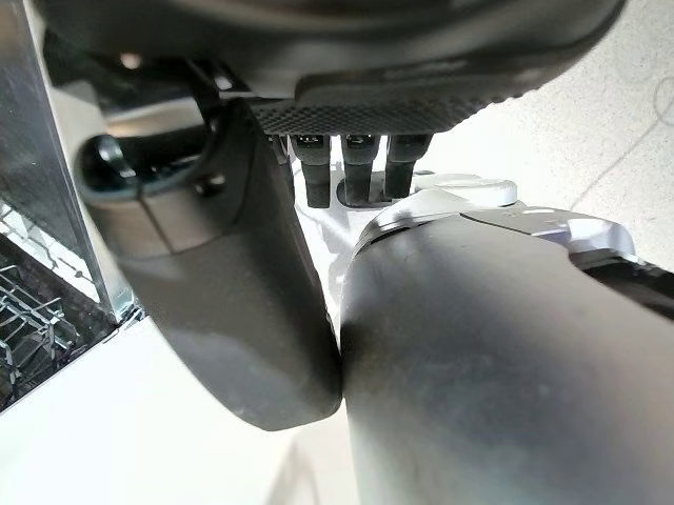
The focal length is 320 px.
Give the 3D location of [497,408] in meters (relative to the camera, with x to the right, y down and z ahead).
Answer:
(0.027, 0.024, 0.053)

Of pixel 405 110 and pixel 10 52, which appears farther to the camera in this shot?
pixel 10 52

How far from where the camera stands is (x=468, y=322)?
67mm

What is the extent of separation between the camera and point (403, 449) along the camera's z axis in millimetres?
63

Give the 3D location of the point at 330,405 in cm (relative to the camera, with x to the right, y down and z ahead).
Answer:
(-0.2, 3.9, 8.6)

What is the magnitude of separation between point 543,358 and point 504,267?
28 mm

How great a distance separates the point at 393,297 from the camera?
8.8 centimetres

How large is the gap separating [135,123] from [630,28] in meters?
0.831

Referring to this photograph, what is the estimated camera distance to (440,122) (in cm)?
7.8

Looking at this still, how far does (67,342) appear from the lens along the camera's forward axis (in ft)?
1.618

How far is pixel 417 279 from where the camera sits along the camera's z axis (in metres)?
0.087

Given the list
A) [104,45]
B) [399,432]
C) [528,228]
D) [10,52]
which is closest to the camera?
[104,45]

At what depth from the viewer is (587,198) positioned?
2.173 ft

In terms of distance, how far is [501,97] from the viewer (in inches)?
2.61

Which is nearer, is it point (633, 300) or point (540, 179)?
point (633, 300)

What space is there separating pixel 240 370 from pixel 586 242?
9.9 centimetres

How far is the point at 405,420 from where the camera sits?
0.211 feet

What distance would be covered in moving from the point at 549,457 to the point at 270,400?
0.192ft

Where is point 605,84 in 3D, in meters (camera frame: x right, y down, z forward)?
(0.492, -0.328, 0.579)

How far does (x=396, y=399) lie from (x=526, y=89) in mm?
69

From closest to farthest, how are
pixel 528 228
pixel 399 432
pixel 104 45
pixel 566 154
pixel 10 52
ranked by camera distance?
1. pixel 104 45
2. pixel 399 432
3. pixel 528 228
4. pixel 10 52
5. pixel 566 154

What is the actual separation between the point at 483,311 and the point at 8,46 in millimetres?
255

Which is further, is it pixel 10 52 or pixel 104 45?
pixel 10 52
